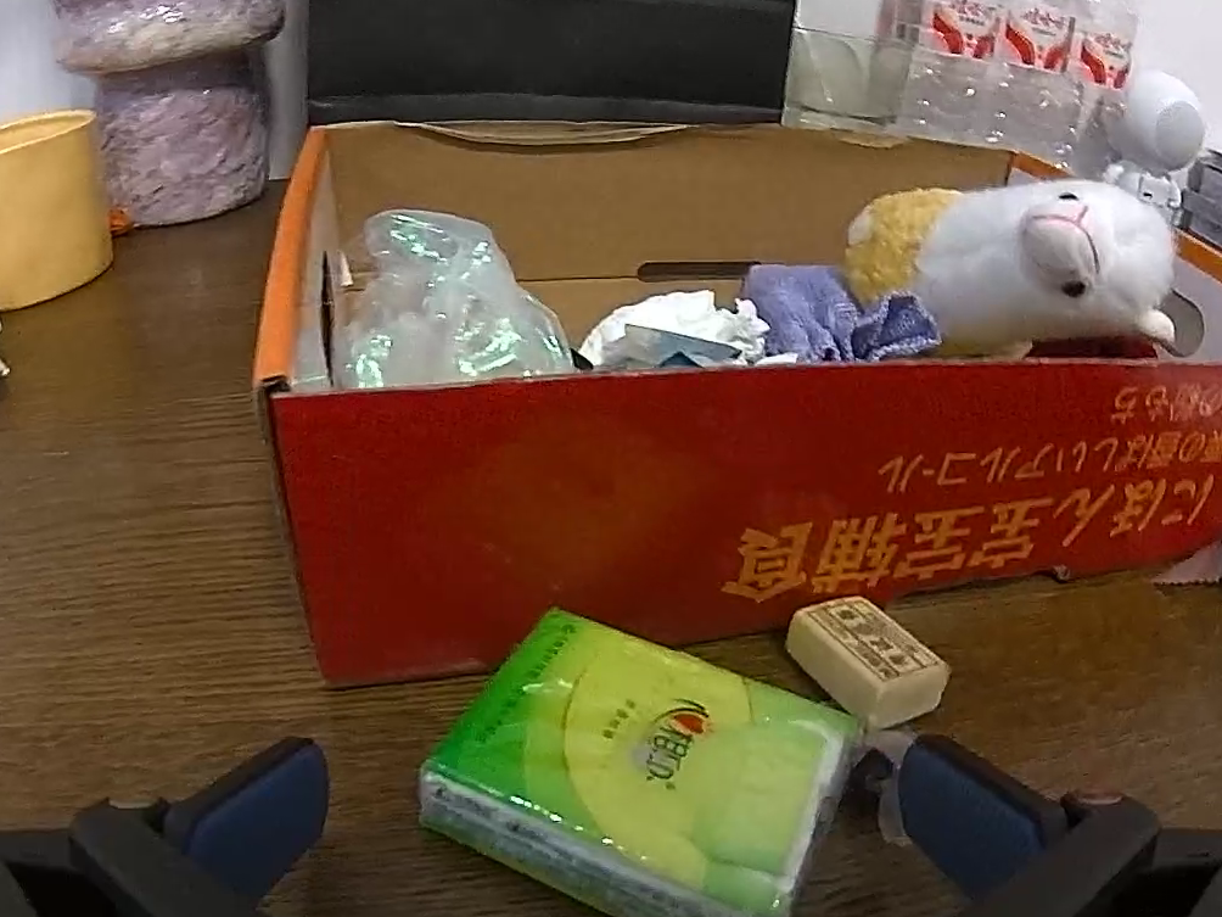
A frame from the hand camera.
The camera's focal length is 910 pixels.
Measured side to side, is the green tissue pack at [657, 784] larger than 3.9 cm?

yes

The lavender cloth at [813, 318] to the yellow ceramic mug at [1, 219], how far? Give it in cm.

around 34.8 cm

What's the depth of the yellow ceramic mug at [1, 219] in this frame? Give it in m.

around 0.322 m

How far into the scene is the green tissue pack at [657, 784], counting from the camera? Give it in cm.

around 14.7 cm

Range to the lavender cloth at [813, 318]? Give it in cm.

around 30.3 cm

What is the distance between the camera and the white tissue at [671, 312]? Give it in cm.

around 27.4 cm

